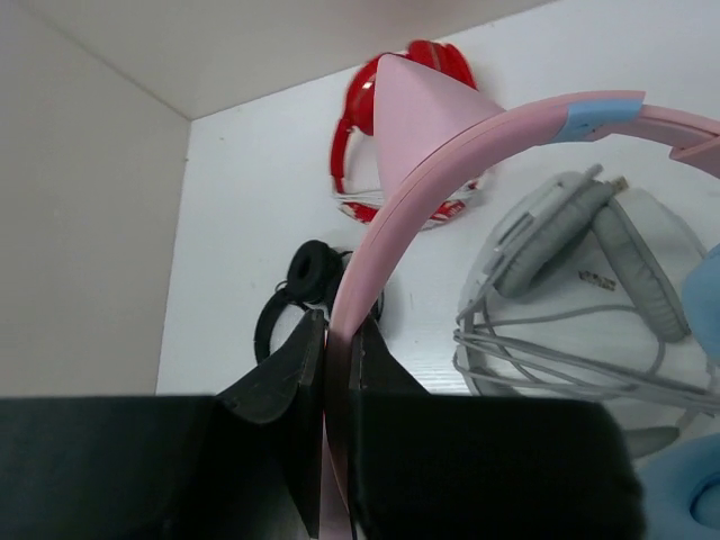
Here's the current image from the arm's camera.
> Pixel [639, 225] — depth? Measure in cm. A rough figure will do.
Roughly 30 centimetres from the viewpoint.
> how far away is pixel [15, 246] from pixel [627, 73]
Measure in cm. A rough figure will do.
64 centimetres
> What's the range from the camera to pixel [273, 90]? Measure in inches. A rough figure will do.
That's 25 inches.
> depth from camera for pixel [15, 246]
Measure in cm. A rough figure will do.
The camera is 46 centimetres from pixel [15, 246].
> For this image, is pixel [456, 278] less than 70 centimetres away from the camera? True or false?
True.
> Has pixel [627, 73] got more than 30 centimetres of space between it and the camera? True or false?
True.
